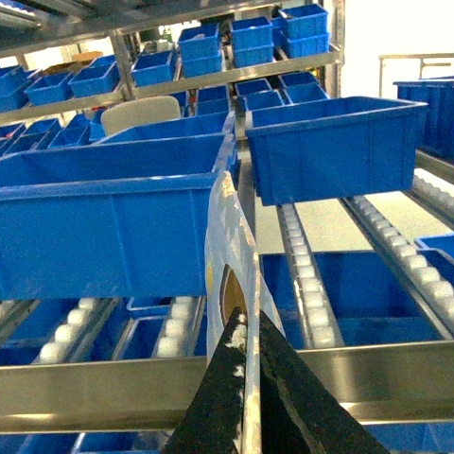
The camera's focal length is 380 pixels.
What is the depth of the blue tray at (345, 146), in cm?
75.1
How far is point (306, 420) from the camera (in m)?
0.063
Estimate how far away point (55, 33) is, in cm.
101.8
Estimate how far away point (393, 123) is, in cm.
73.9
